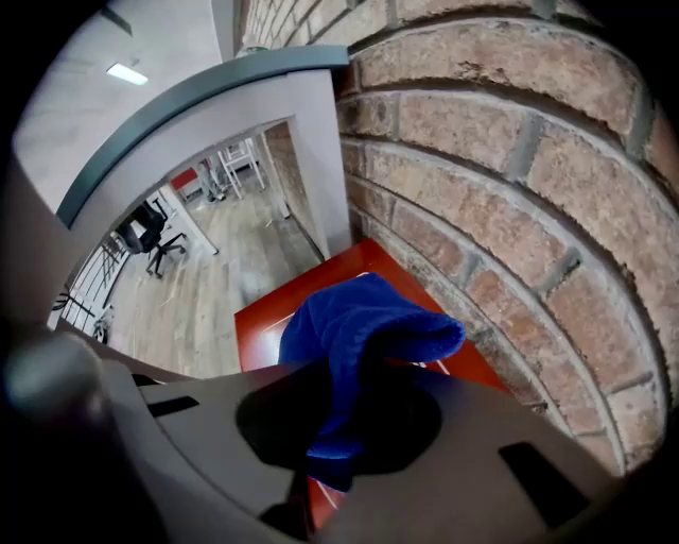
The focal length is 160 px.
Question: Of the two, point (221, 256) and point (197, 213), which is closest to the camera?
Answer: point (221, 256)

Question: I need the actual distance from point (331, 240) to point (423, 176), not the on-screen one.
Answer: 19.2 centimeters

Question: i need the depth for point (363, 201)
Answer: 25.6 centimeters

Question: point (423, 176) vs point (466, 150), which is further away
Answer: point (423, 176)

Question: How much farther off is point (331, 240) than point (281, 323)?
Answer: 14.6 centimeters

